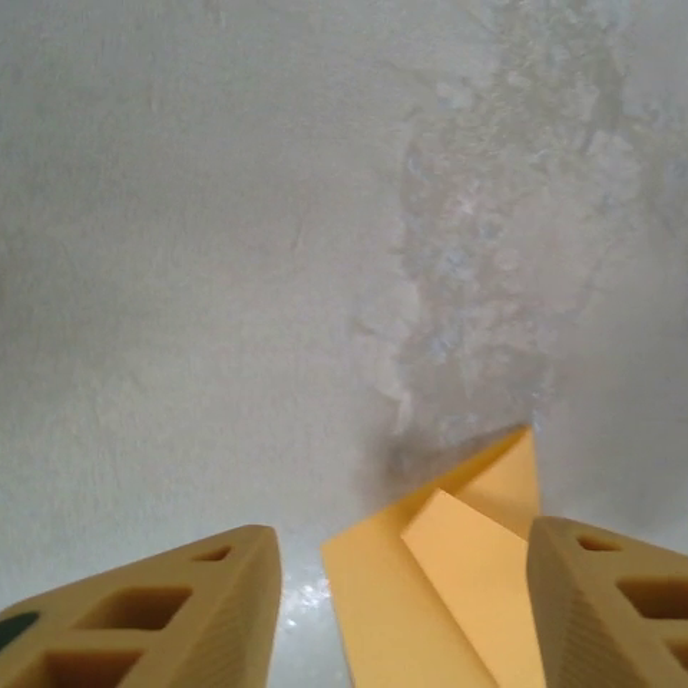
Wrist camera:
How far ahead of your fingertips is the paper seen at <404, 638>, counting only the way the gripper faces?

5.9 cm

